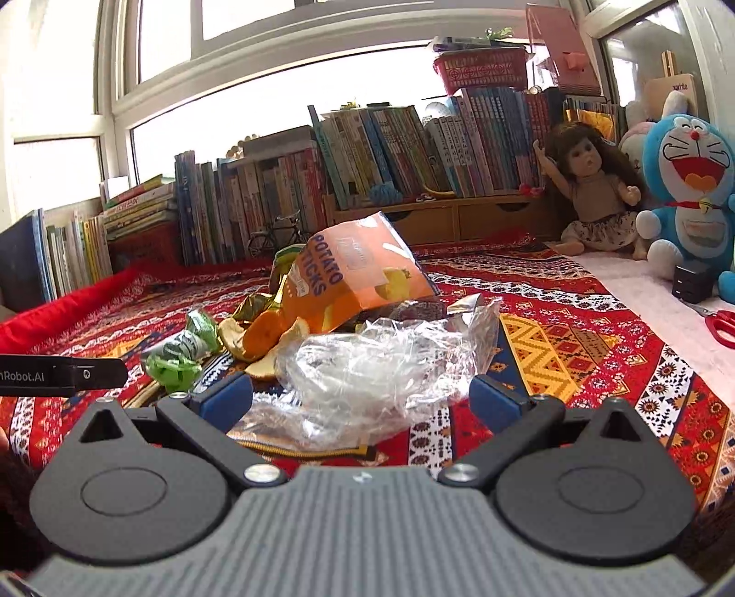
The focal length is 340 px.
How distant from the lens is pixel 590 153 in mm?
453

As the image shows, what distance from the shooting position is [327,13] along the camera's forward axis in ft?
2.153

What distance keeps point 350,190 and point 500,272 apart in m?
0.377

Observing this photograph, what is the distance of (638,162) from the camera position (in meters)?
0.413

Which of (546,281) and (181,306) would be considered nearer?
(546,281)

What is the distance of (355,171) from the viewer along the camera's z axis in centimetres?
69.5

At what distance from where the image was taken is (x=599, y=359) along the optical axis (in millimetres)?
219

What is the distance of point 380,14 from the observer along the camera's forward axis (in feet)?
2.105

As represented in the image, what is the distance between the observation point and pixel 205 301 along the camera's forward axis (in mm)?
509

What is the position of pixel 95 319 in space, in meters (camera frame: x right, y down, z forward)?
(-0.511, 0.051, 0.506)

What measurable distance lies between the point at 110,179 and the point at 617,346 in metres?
1.238

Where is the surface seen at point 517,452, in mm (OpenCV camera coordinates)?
(33, 34, 62)

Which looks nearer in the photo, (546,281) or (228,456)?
(228,456)

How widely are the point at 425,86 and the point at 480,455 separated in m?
0.867

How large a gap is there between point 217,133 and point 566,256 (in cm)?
93.0

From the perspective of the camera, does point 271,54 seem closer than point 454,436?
No

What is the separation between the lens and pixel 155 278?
0.677m

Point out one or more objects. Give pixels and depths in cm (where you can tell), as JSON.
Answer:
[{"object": "blue plush toy", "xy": [689, 184]}, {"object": "wooden drawer box", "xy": [460, 216], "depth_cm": 64.1}, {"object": "clear plastic bag", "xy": [377, 368]}, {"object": "crumpled green-and-white wrapper", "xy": [189, 349], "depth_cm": 27.3}, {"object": "doll", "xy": [593, 184], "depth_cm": 47.1}, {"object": "black box", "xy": [694, 280]}]
